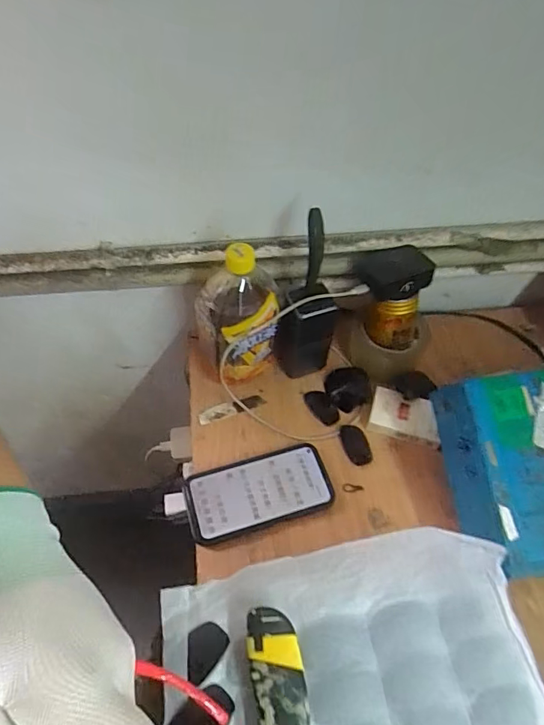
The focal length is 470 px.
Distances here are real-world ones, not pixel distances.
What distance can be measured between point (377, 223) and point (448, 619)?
44.5cm

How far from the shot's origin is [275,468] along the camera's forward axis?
557 millimetres

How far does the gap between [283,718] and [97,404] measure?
0.649 meters

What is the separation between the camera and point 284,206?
1.832 ft

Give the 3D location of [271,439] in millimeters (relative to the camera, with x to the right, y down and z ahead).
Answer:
(-2, 95, 589)

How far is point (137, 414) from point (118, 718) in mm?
760

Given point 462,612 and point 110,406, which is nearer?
point 462,612

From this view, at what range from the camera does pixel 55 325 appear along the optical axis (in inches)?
25.34

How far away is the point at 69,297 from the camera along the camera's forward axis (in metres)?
0.582

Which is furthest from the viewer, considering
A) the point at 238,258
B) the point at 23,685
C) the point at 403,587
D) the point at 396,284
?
the point at 396,284

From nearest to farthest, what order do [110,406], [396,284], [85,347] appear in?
1. [396,284]
2. [85,347]
3. [110,406]

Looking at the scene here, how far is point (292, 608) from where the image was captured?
38.2 centimetres

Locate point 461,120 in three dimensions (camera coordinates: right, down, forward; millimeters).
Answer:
(186, -238, 473)

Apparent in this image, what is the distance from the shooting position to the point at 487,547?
38.9cm

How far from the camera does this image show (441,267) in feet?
2.132

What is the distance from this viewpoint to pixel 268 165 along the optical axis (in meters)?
0.497

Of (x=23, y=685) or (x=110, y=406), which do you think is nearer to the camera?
(x=23, y=685)

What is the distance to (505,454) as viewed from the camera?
0.470 meters

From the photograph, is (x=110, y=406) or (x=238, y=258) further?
(x=110, y=406)

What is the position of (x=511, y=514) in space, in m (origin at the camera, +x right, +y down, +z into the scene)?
(0.223, 0.141, 0.447)

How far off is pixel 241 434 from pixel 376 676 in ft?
0.987

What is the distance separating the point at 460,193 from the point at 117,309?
456mm
